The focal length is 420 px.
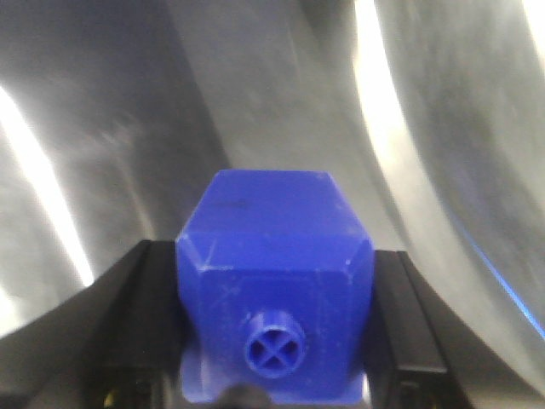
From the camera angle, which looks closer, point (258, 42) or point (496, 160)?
point (258, 42)

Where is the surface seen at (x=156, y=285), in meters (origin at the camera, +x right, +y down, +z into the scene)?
(-0.022, 0.021, 0.088)

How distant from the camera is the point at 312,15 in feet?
0.997

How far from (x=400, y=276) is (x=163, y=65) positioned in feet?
0.749

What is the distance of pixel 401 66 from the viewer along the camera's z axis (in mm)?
312

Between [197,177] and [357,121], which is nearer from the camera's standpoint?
[197,177]

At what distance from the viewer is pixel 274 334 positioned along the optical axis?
0.085 m

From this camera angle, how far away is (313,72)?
298mm

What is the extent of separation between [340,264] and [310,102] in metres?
0.226

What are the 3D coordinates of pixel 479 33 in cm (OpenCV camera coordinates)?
(16.7, -11.7, 32.8)

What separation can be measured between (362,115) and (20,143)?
222 mm

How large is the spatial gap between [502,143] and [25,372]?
0.341m

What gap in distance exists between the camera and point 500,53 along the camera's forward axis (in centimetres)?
32.9

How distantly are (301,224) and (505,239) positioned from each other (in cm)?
27.3

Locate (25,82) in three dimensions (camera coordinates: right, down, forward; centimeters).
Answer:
(-14.4, -6.2, 25.6)

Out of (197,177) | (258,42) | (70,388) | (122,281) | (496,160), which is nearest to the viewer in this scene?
(70,388)

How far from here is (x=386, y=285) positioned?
8.9 centimetres

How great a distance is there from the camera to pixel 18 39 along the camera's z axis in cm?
25.9

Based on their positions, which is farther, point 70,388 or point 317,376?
point 317,376

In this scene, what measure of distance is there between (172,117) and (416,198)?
17.8cm

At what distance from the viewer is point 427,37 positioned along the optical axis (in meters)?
0.319

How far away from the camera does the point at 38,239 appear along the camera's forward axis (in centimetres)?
24.6

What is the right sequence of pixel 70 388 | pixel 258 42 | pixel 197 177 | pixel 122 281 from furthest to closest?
pixel 258 42 > pixel 197 177 > pixel 122 281 > pixel 70 388
